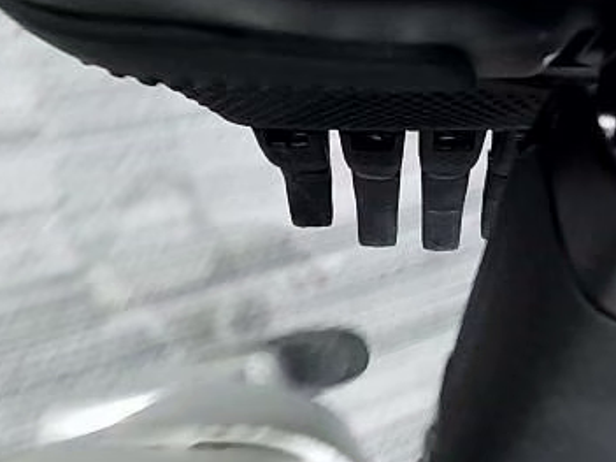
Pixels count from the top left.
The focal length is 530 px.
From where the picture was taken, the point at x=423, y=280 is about 0.595 m away.
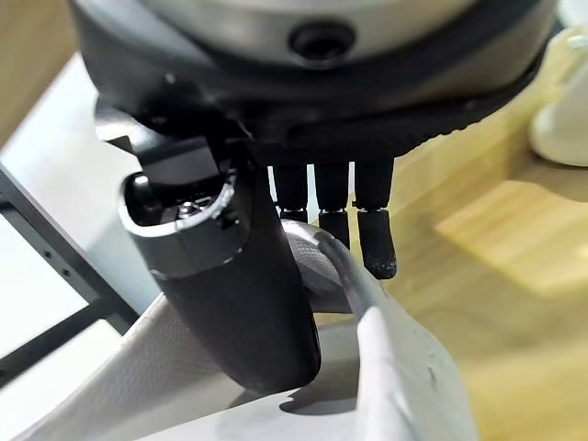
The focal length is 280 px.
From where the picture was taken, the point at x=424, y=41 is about 0.043 m away.
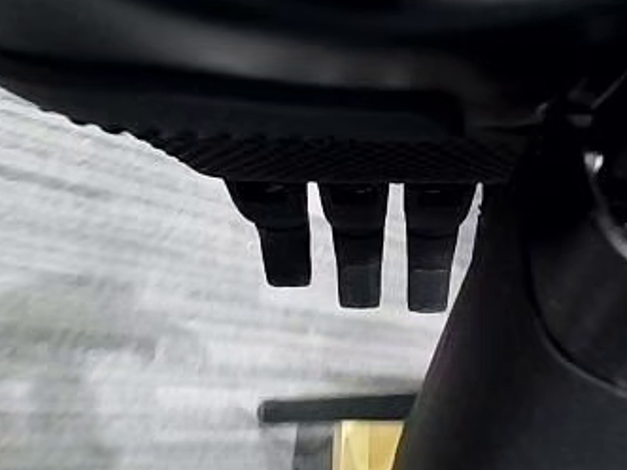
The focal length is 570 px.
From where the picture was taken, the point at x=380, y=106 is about 0.059 m away.
